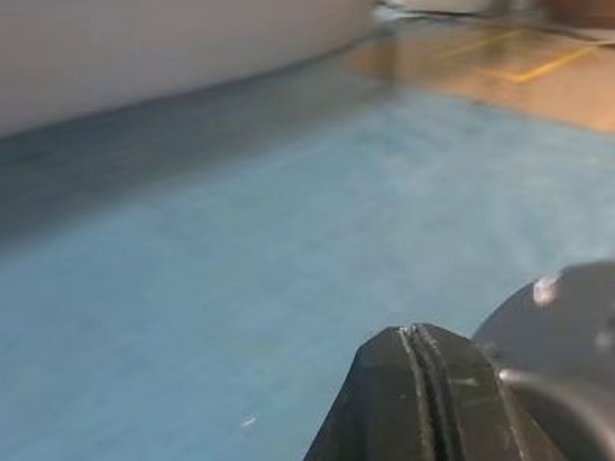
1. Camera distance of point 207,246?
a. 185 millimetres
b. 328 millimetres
b.
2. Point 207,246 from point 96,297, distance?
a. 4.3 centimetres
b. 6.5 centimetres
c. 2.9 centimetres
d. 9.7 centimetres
b.
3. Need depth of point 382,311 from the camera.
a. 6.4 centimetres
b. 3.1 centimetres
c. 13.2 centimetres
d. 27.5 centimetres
d.
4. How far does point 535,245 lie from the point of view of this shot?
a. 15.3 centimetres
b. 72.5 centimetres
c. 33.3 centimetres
c.
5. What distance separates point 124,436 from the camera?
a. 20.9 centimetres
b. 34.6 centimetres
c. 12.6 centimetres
a.
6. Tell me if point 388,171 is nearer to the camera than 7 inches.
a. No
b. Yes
a.
